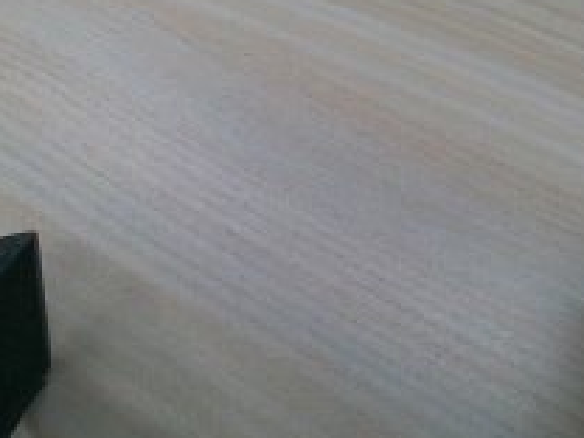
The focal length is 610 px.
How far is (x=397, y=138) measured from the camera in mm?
120

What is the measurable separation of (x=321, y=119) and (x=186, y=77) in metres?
0.029

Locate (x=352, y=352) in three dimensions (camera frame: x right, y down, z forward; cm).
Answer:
(1.0, 2.2, 10.2)

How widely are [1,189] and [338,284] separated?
65mm

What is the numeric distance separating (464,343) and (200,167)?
5.7 cm

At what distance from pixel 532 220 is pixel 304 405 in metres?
0.054

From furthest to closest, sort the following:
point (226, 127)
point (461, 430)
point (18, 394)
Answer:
point (226, 127)
point (461, 430)
point (18, 394)

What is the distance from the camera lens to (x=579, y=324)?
0.105 metres

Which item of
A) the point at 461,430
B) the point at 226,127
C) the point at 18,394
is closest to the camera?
the point at 18,394

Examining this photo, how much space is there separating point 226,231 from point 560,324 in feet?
0.196

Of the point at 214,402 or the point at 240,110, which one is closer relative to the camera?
the point at 214,402

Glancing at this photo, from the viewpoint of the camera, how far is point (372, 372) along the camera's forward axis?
0.100m

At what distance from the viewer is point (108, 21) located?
0.131 metres

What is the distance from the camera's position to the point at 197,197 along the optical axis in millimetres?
113

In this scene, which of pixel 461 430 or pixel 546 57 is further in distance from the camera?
pixel 546 57

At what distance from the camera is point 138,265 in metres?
0.107

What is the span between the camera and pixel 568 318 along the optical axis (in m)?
0.105

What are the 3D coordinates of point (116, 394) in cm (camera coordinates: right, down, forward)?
(-2.8, 2.8, 9.7)

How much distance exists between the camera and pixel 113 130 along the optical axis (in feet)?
0.390

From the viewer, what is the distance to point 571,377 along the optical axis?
0.332 ft

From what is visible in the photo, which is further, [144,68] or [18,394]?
[144,68]

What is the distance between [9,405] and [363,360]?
54mm

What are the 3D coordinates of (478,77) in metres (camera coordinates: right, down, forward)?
(0.039, -0.029, 0.127)
